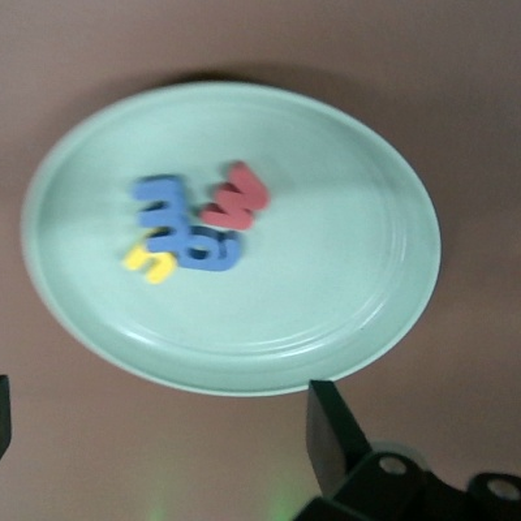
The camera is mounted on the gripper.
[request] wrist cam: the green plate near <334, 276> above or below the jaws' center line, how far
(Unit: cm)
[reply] You need 1.9 centimeters up.
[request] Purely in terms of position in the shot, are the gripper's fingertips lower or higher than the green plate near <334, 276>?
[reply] In the shot, the gripper's fingertips appear lower than the green plate near <334, 276>.
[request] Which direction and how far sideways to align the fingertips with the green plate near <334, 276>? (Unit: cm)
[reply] About 8.7 centimeters to the right.
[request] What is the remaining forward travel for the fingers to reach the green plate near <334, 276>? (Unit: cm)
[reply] 10.9 centimeters forward.
